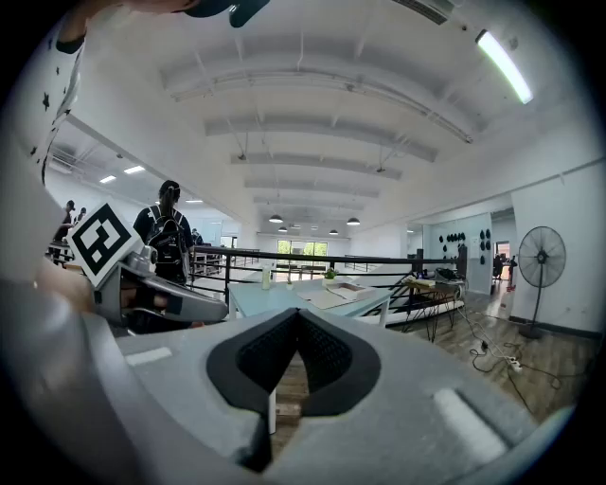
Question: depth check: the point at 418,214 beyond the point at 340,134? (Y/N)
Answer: Y

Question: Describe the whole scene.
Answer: A gripper with dark, textured fingertips points into a large, bright indoor space with a white beamed ceiling. Ahead is a light blue table with a few items on it, in front of a dark railing. A person wearing a pack on their back stands to the left, and a black standing fan and loose cables are on the right.

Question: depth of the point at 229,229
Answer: 5.35m

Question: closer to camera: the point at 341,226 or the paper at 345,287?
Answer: the paper at 345,287

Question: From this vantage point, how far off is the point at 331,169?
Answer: 4.30m

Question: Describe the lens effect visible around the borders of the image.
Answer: The view has a wide fisheye distortion, with the corners darkened to black.

